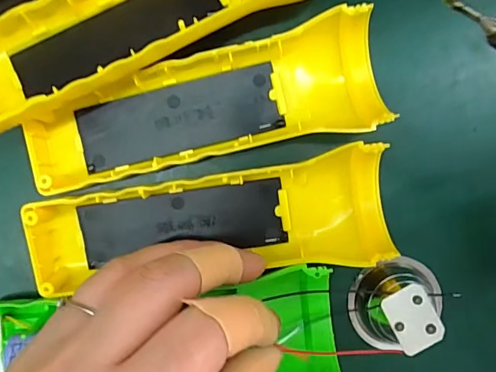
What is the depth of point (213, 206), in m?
0.18
